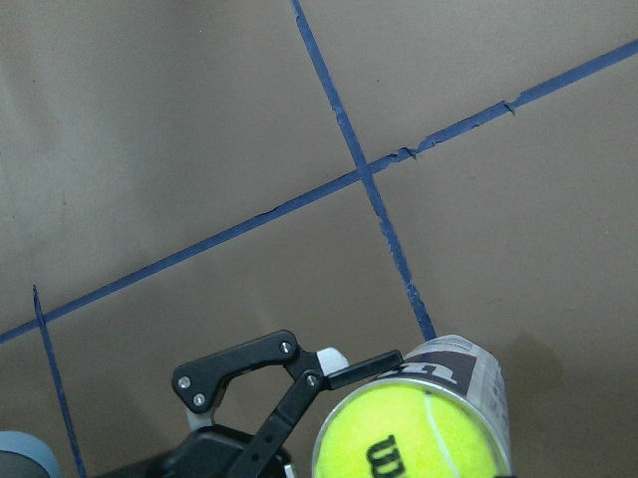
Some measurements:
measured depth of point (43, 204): 52.2 centimetres
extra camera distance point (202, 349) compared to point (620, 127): 10.6 centimetres
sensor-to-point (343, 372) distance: 21.7 centimetres
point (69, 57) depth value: 51.8 centimetres
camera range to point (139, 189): 48.1 centimetres
